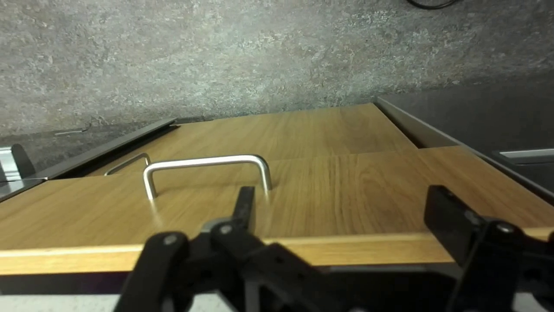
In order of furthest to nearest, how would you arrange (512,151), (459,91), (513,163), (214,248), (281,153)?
(459,91), (281,153), (512,151), (513,163), (214,248)

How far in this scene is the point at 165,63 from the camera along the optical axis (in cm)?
100.9

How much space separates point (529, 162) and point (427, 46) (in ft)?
2.338

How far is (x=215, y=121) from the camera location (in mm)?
885

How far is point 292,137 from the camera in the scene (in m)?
0.603

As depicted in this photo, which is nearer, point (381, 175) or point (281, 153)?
point (381, 175)

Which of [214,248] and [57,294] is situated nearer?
[214,248]

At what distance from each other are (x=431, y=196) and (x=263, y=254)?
0.322 ft

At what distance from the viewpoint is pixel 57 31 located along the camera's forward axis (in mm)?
1045

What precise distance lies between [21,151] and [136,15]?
0.626 metres

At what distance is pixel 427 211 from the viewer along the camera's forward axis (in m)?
0.157

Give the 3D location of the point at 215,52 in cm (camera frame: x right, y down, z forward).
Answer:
(-19.2, -31.7, 97.0)

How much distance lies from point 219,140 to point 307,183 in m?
0.430

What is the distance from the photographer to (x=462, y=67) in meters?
0.860

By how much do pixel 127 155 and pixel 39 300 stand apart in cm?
45.0

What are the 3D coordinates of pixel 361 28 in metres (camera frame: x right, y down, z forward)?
(0.228, -0.351, 0.874)

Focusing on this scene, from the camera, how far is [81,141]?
0.764 m

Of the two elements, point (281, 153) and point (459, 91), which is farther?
point (459, 91)

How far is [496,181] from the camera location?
21.9cm

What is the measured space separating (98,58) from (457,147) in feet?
3.654

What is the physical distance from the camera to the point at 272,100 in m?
0.981

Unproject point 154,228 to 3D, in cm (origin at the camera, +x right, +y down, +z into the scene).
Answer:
(-8.6, 5.0, 22.2)

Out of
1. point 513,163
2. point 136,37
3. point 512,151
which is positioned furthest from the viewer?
point 136,37
